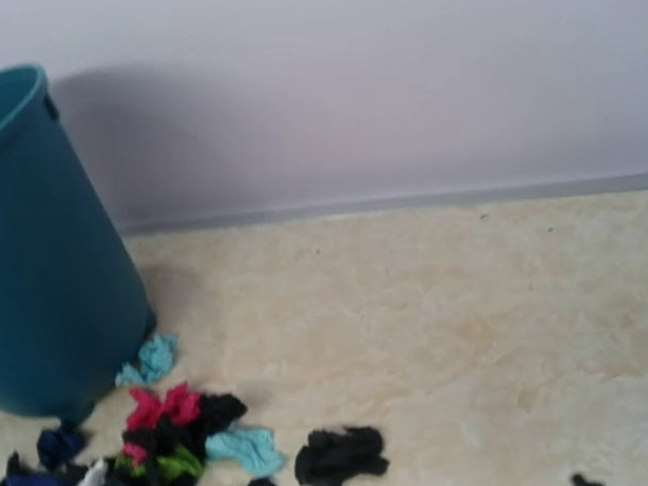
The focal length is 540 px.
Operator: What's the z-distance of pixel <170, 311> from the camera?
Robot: 56.1 cm, roughly.
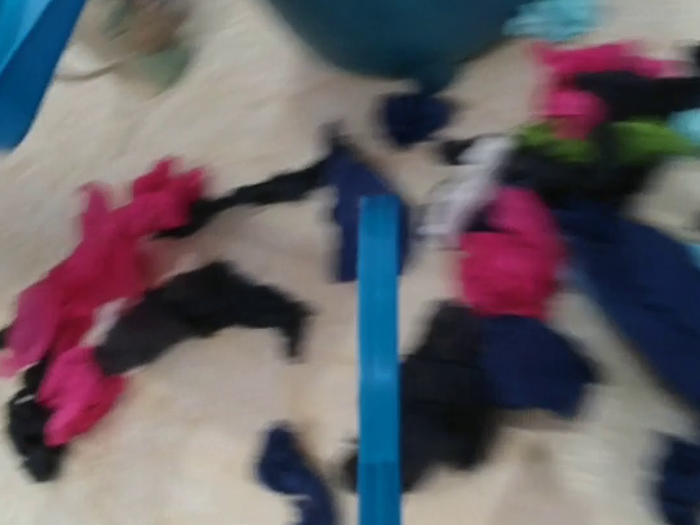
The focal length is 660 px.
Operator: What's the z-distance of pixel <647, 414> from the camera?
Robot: 25.6 cm, roughly.
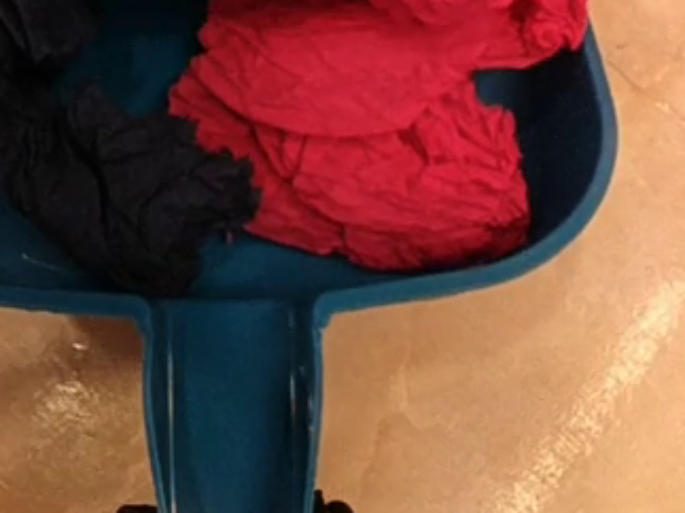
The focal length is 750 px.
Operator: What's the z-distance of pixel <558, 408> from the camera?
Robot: 15.1 cm, roughly.
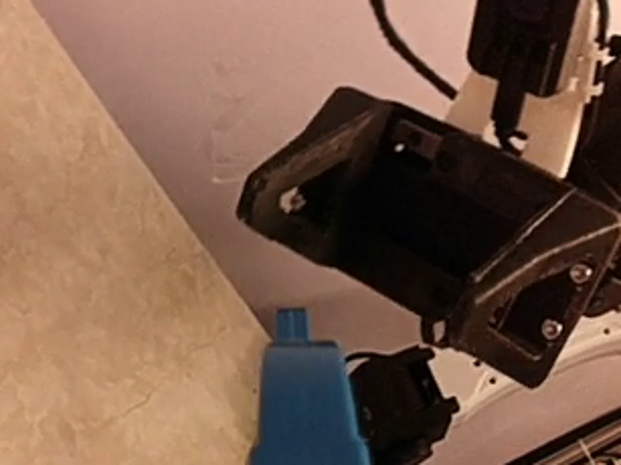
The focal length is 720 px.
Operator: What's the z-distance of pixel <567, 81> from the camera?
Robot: 23.1 cm, roughly.
